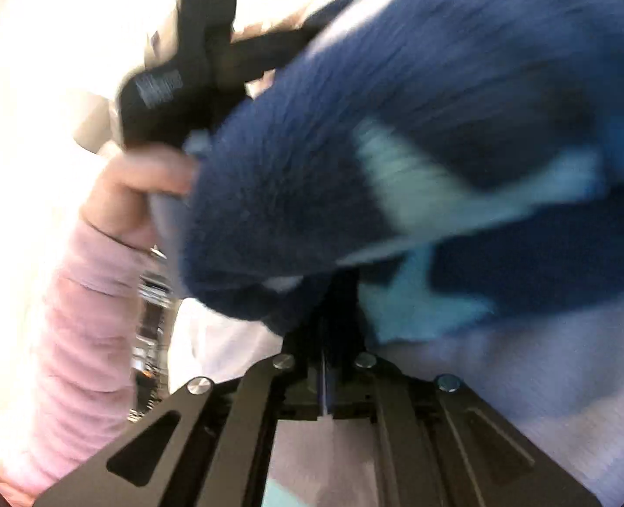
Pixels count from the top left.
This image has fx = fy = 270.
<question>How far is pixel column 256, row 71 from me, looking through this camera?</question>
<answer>Somewhere near 8.0 cm.</answer>
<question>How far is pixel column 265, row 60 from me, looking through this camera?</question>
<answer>Somewhere near 8.0 cm.</answer>
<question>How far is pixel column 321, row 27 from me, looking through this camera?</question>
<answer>Somewhere near 7.4 cm.</answer>
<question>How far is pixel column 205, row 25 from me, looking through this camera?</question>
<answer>Somewhere near 5.9 cm.</answer>
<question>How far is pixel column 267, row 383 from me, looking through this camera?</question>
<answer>Somewhere near 7.2 cm.</answer>
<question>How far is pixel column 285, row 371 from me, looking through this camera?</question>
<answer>Somewhere near 7.7 cm.</answer>
